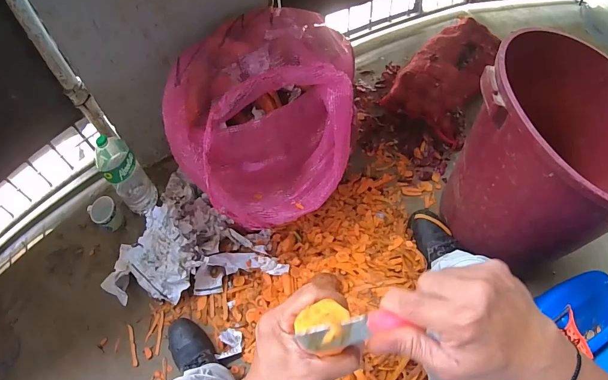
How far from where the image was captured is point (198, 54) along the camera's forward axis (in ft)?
2.480

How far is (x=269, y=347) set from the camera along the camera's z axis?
27.4cm

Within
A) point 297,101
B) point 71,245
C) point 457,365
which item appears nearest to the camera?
point 457,365

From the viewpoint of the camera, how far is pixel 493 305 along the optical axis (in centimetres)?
21.5

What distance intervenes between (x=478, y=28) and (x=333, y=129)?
3.085 ft

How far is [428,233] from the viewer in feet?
2.889

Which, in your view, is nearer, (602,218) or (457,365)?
(457,365)

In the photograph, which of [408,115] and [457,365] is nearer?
[457,365]

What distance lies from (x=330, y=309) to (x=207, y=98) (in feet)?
2.037

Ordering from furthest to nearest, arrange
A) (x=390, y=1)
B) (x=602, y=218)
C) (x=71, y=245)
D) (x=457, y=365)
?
(x=390, y=1) → (x=71, y=245) → (x=602, y=218) → (x=457, y=365)

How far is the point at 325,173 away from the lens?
773 millimetres

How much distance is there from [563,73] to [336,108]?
612 mm

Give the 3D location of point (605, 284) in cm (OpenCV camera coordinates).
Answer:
(59.1, 16.9, 52.9)

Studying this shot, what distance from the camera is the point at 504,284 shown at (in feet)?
0.766

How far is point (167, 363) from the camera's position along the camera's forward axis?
2.718ft

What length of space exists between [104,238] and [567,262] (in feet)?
4.619

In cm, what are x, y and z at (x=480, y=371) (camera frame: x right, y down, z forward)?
(12.3, 12.5, 21.4)

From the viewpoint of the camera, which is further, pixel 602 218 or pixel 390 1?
pixel 390 1

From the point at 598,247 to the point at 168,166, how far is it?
1414 millimetres

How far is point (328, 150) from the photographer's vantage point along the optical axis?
2.449 feet

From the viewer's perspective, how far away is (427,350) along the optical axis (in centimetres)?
23.3

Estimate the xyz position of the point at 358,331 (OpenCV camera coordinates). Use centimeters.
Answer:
(3.9, 10.4, 25.6)

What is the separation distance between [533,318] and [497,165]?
1.473 feet
